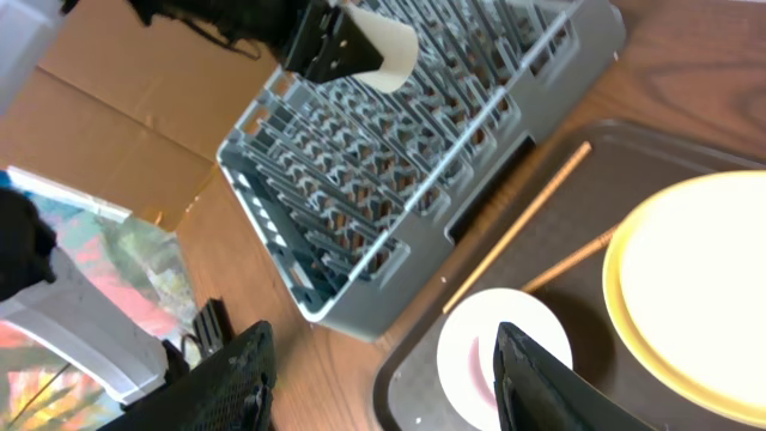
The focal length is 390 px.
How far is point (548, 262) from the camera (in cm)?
39.1
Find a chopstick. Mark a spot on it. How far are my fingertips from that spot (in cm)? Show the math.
Where the fingertips would meet: pixel (378, 356), depth ≈ 9.5 cm
Chopstick: pixel (583, 150), depth ≈ 41.4 cm
Ahead = object depth - fingertip depth = 41.4 - 9.5 = 31.9 cm
Right of the fingertips ≈ 21.9 cm
Down from the fingertips ≈ -10.3 cm
Distance = sqrt(ahead^2 + right^2 + down^2) = sqrt(31.9^2 + 21.9^2 + (-10.3)^2) = 40.0 cm
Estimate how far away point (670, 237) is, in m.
0.334
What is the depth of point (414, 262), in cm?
44.4
